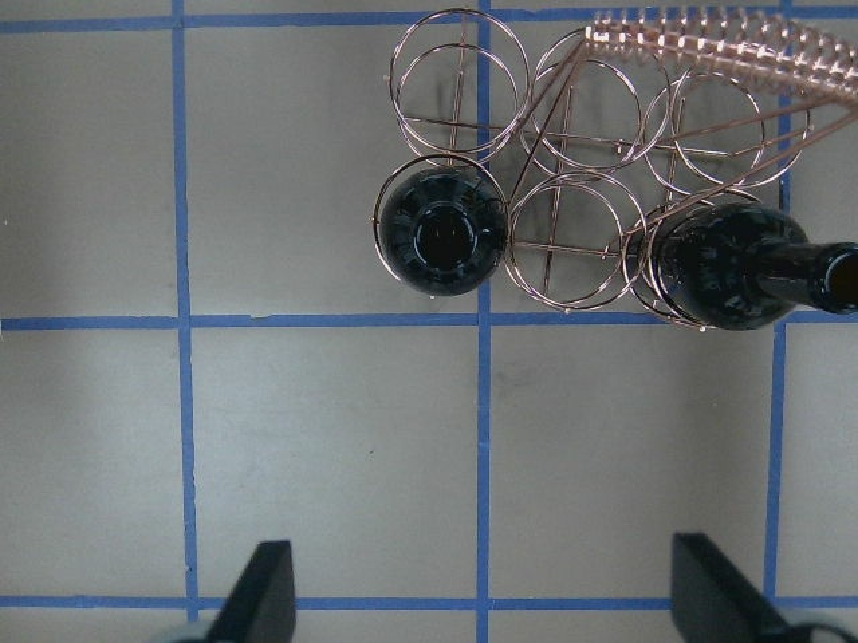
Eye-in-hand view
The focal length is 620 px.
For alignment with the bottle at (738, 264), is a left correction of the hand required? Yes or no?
No.

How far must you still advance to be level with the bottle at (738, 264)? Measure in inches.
About 6.5 in.

